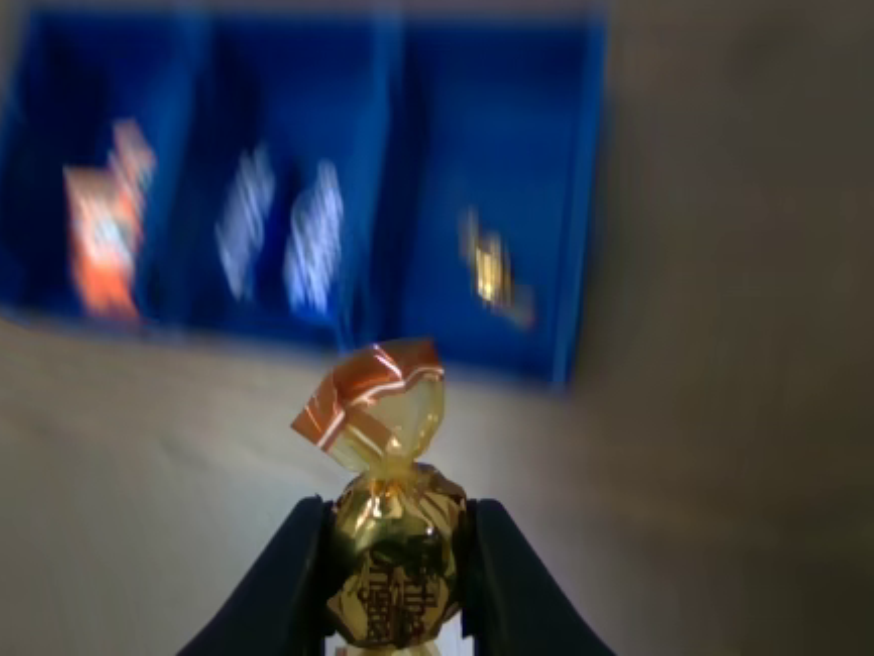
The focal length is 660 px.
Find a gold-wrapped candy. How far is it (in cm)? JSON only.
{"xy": [370, 416], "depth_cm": 8.4}
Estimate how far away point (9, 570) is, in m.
0.365
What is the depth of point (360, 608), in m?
0.083
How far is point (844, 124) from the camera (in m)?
0.353
